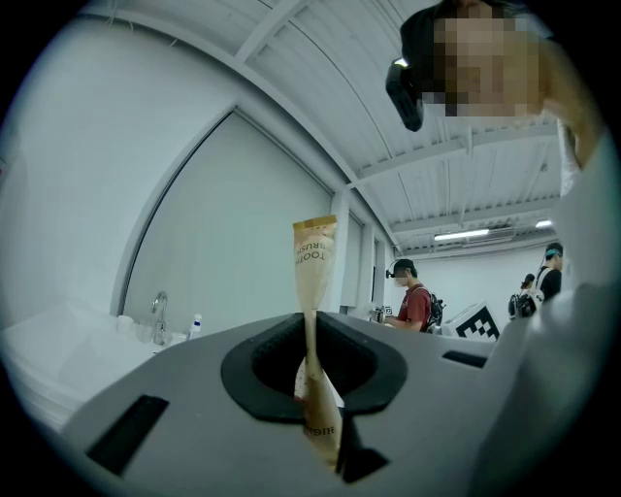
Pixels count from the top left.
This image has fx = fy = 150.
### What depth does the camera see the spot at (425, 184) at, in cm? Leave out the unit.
170.4

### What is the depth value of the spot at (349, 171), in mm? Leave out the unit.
1622

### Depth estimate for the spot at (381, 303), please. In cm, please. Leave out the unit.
249.8

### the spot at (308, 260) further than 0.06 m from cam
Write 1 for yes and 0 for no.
1

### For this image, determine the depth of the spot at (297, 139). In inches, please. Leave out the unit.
48.5

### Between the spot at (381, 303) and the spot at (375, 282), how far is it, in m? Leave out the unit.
0.411

